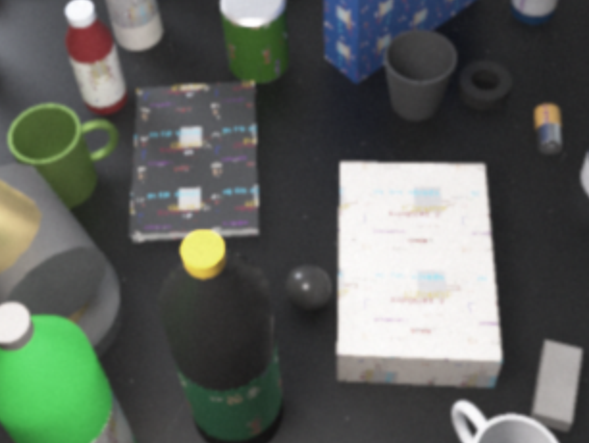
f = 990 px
Input: Determine whether the box at (416,276) is located at a distance greater than 200 cm from the camera. (yes/no)
Output: no
Input: Say how much deeper the spot at (364,101) sits than the spot at (385,208).
Output: I'd say 15.2 cm.
Input: How far is the book at (195,162) located from the box at (416,276)?
Output: roughly 29.2 cm
Input: Guess how far the book at (195,162) is from the lens.
Output: 111.2 cm or so.
